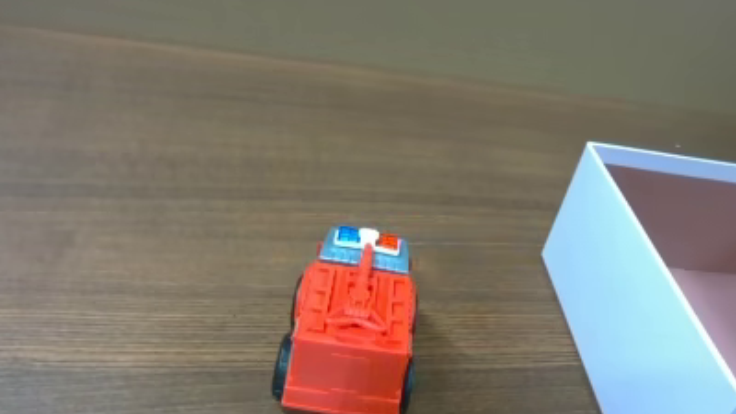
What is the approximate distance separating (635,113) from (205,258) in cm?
49.9

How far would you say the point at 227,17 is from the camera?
0.584 metres

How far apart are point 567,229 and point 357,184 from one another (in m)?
0.155

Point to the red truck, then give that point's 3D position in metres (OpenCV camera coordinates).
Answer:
(350,326), at (-0.006, 0.047, 0.235)

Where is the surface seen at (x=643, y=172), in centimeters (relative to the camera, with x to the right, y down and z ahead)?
(17.3, -2.3, 35.8)

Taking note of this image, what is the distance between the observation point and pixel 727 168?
0.360 meters

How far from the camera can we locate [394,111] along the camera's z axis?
0.547 m

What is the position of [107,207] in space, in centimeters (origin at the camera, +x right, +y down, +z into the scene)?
(-15.4, 0.1, 38.2)

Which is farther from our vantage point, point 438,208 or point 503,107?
point 503,107

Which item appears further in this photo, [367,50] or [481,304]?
[367,50]

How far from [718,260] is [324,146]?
12.14 inches

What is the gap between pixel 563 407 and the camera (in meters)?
0.297

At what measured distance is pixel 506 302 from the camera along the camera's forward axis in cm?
35.8

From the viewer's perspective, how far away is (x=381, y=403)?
246mm

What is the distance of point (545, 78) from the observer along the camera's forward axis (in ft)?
2.112

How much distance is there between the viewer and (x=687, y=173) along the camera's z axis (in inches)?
14.20

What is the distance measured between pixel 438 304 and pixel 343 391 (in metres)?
0.120

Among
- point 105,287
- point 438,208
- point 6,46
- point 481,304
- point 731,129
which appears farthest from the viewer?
point 731,129
